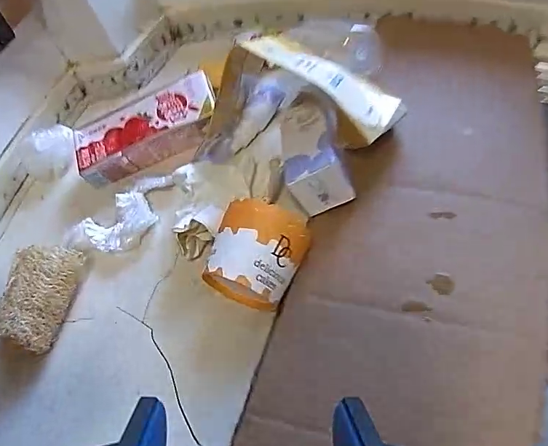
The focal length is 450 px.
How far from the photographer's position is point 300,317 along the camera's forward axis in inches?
10.48

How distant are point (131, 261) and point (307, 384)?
0.175 m

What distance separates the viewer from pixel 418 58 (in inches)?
15.29

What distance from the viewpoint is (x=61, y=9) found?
1.416 feet

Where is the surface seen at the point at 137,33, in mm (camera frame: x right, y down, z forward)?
(-161, -237, 498)

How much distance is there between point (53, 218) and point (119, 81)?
193mm

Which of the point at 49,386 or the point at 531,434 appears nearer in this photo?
the point at 531,434

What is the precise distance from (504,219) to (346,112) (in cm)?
12.7

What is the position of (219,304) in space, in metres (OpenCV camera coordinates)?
(-0.037, 0.055, 0.295)

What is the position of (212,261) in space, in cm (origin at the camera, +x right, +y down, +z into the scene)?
(-3.6, 2.2, 26.0)

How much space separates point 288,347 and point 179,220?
11.8cm

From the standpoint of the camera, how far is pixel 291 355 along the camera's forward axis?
9.94 inches

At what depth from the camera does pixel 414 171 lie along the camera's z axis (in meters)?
0.311

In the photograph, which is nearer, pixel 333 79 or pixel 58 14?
pixel 333 79

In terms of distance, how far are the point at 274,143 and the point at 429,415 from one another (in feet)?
0.791

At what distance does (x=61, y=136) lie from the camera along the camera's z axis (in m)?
0.418

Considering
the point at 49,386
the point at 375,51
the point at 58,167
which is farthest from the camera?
the point at 58,167

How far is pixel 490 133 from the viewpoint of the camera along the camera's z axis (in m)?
0.317

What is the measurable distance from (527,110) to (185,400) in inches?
13.57

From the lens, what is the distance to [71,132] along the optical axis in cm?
42.6

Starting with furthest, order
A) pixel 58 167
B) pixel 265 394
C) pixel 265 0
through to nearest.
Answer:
pixel 265 0, pixel 58 167, pixel 265 394

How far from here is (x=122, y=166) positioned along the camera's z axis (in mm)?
385

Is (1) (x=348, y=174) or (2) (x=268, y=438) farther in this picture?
(1) (x=348, y=174)
